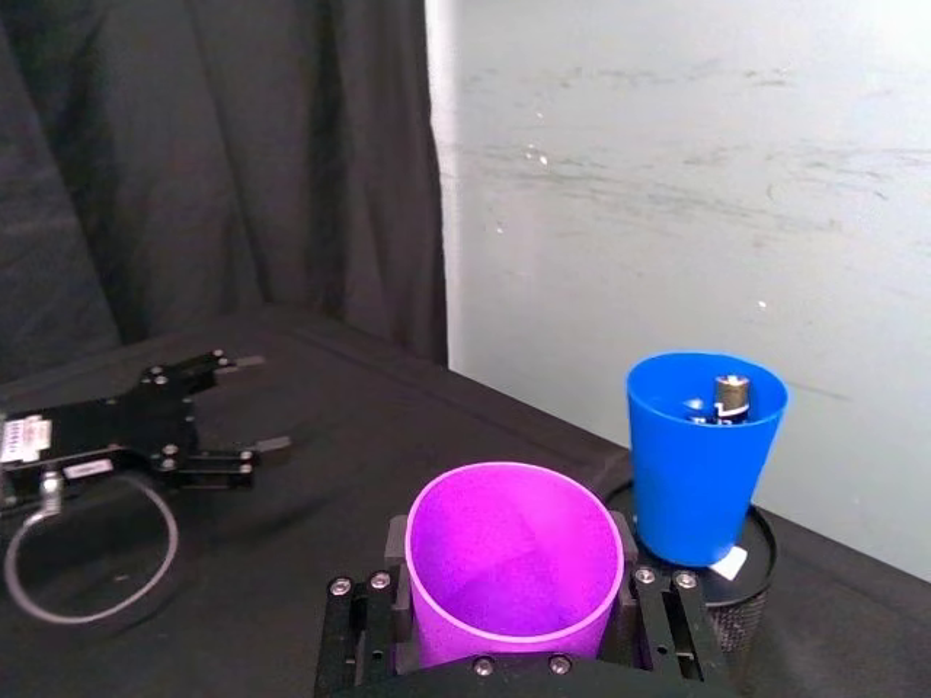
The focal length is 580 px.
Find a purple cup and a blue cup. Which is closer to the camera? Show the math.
Purple cup: pixel (512, 548), depth ~ 16.9 cm
Blue cup: pixel (696, 471), depth ~ 22.3 cm
Compare the depths: 16.9 < 22.3
Answer: purple cup
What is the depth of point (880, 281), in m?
0.57
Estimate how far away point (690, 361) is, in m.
0.27
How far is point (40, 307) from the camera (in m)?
0.68
